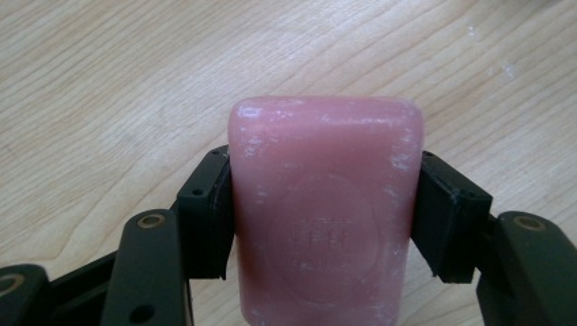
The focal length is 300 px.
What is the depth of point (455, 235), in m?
0.072
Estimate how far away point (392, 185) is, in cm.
8.0
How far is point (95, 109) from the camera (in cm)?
12.9
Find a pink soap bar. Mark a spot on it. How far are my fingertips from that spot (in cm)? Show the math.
Where the fingertips would meet: at (313, 182), depth ≈ 11.4 cm
Pink soap bar: at (325, 151), depth ≈ 7.8 cm
Ahead = object depth - fingertip depth = 7.8 - 11.4 = -3.6 cm
Right of the fingertips ≈ 0.0 cm
Down from the fingertips ≈ -1.1 cm
Distance = sqrt(ahead^2 + right^2 + down^2) = sqrt((-3.6)^2 + 0.0^2 + (-1.1)^2) = 3.8 cm
